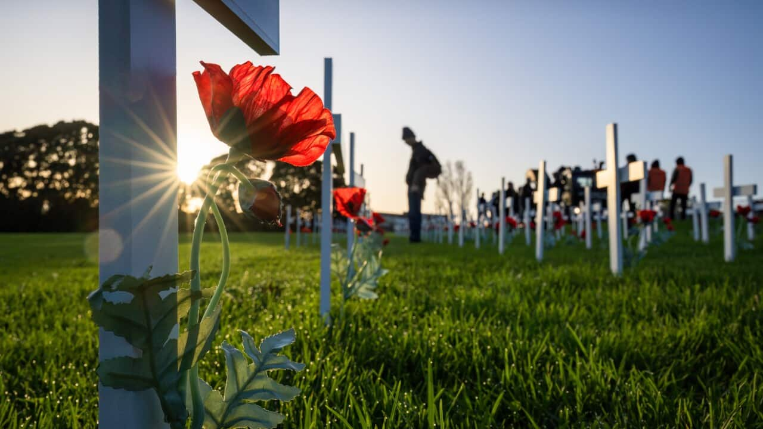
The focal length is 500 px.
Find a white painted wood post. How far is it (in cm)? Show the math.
Pixel: (326, 204)
Endpoints: (326, 319), (328, 58)
Size in pixels = √((328 - 326)² + (319 - 58)²) = 261 px
True size ≈ 83.1 cm
Depth = focal length · true size / size in pixels = 500 · 83.1 / 261 = 159.2 cm
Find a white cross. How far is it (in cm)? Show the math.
Pixel: (614, 195)
Endpoints: (616, 124), (616, 273)
Size in pixels = 273 - 124 = 149 px
True size ≈ 83.3 cm
Depth = focal length · true size / size in pixels = 500 · 83.3 / 149 = 279.5 cm
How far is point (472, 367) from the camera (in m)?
1.333
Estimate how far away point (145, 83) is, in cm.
69.7
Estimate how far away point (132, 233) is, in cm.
69.1
